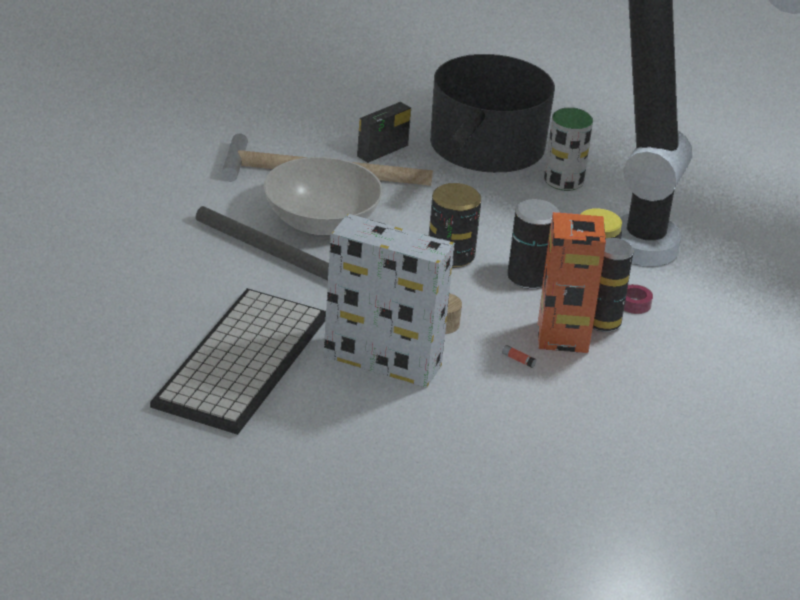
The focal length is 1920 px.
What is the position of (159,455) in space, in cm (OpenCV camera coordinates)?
(-31.2, 20.1, 248.8)

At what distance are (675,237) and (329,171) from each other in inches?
21.66

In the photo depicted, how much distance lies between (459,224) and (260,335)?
1.188 feet

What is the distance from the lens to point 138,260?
9.367 feet

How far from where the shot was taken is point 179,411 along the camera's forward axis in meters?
2.549

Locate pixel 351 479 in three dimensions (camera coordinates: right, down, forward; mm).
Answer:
(-63, 231, 2476)

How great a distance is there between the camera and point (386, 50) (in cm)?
346.9

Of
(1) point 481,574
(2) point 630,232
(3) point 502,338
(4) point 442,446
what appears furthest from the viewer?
(2) point 630,232

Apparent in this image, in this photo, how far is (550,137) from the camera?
3077mm

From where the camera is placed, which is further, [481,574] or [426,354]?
[426,354]

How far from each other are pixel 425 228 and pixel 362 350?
0.386 m

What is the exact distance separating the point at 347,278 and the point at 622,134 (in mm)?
850

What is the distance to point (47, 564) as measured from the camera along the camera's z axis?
7.565ft

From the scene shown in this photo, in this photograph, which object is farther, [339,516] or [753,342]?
[753,342]

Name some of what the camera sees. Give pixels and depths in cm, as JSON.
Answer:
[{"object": "battery", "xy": [519, 356], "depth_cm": 270.4}]

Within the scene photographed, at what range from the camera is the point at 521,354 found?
8.873 ft

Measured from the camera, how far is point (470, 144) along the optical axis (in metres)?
3.116

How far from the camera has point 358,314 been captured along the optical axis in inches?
103.38
